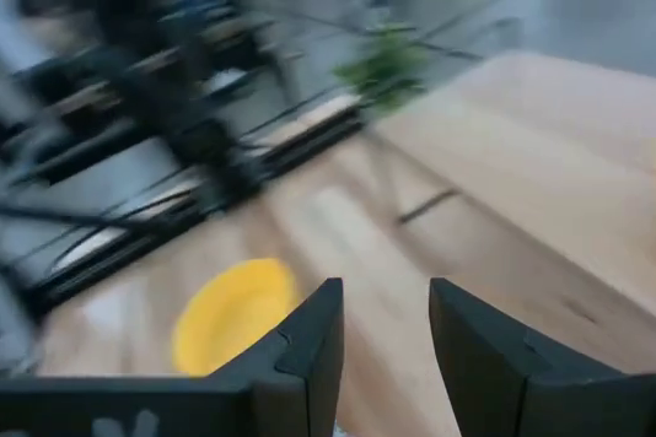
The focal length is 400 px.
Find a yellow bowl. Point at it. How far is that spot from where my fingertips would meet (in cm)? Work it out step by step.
Where the fingertips would meet: pixel (388, 293), depth ≈ 10.9 cm
Yellow bowl: pixel (243, 302), depth ≈ 40.2 cm
Ahead = object depth - fingertip depth = 40.2 - 10.9 = 29.3 cm
Right of the fingertips ≈ -11.7 cm
Down from the fingertips ≈ 6.0 cm
Total distance = √(ahead² + right² + down²) = √(29.3² + (-11.7)² + 6.0²) = 32.1 cm
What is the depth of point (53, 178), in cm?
103.0
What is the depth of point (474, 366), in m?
0.08
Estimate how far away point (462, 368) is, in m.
0.08
